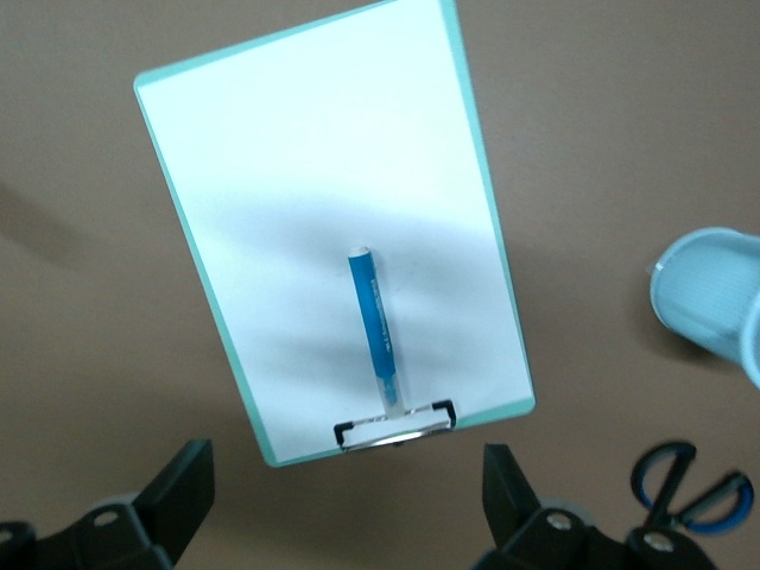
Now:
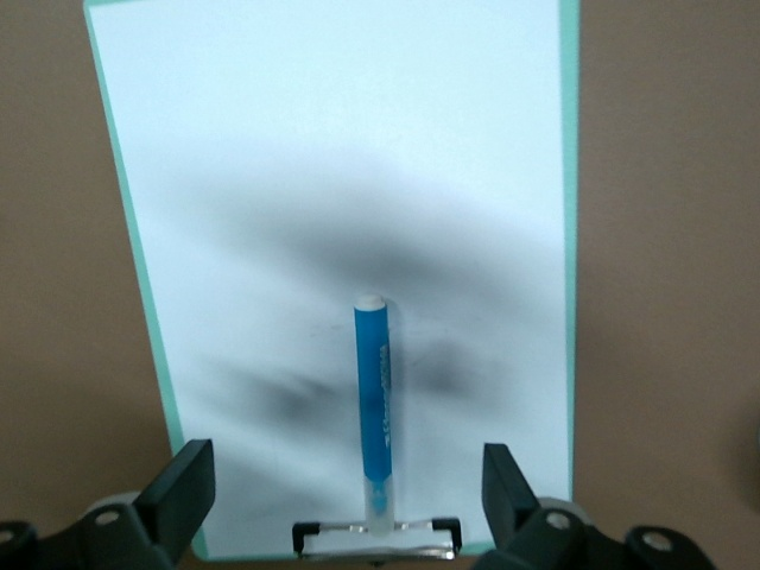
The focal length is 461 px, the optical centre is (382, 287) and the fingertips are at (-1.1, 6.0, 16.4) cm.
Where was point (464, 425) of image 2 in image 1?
[442, 328]
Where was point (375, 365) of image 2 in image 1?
[370, 293]
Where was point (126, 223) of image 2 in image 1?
[190, 250]
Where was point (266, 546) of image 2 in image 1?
[318, 446]
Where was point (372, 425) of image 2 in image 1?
[375, 339]
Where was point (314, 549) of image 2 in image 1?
[351, 441]
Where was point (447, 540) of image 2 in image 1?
[445, 416]
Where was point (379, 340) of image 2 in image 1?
[369, 276]
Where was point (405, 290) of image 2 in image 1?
[381, 239]
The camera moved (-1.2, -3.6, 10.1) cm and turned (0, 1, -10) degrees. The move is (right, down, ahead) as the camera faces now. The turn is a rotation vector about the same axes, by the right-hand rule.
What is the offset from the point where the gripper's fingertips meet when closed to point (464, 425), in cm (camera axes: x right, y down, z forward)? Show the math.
Match in image 1: (442, 328)
Lens distortion: small
Without the rotation = (442, 328) rotated by (0, -1, 10) degrees = (426, 337)
Shift in y = 337 - 425 = -88 px
Pixels from centre = 337 - 287 = 50 px
Depth = (focal length · move down - pixels from centre · move ahead) / shift = (461 · (-3.6) - 50 · 10.1) / (-88) = (-1659.6 - 505) / (-88) = -2164.6 / (-88) = 24.6 cm
Right of the camera = (x - centre x) · depth / focal length = (464 - 382) · 24.6 / 461 = 4.4 cm
Down from the camera = (y - centre y) · depth / focal length = (425 - 287) · 24.6 / 461 = 7.4 cm
Offset = (right, down, depth) - fingertips = (4.4, 7.4, 24.6) - (-1.1, 6.0, 16.4) = (5.5, 1.4, 8.2) cm
Between the fingers? no
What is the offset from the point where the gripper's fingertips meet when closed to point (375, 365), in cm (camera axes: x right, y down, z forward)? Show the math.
Match in image 1: (370, 293)
Lens distortion: small
Without the rotation = (370, 293) rotated by (0, -1, 10) degrees = (361, 290)
Shift in y = 290 - 365 = -75 px
Pixels from centre = 290 - 287 = 3 px
Depth = (focal length · move down - pixels from centre · move ahead) / shift = (461 · (-3.6) - 3 · 10.1) / (-75) = (-1659.6 - 30.3) / (-75) = -1689.9 / (-75) = 22.5 cm
Right of the camera = (x - centre x) · depth / focal length = (375 - 382) · 22.5 / 461 = -0.3 cm
Down from the camera = (y - centre y) · depth / focal length = (365 - 287) · 22.5 / 461 = 3.8 cm
Offset = (right, down, depth) - fingertips = (-0.3, 3.8, 22.5) - (-1.1, 6.0, 16.4) = (0.8, -2.2, 6.1) cm
Between the fingers? no
